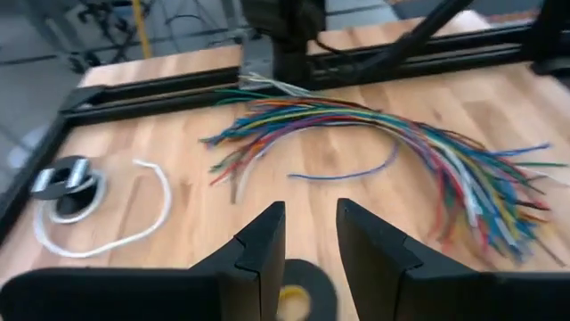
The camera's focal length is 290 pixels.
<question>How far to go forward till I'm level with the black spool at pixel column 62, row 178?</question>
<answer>22.2 cm</answer>
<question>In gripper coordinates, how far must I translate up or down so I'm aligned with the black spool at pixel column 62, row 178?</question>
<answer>8.0 cm down</answer>
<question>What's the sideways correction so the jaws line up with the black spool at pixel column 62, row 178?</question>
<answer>28.4 cm left</answer>
